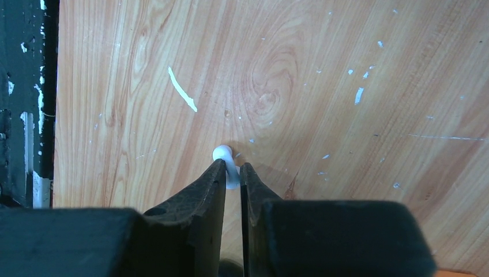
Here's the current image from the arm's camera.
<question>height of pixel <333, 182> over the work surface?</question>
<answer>Its height is 0.0 cm.</answer>
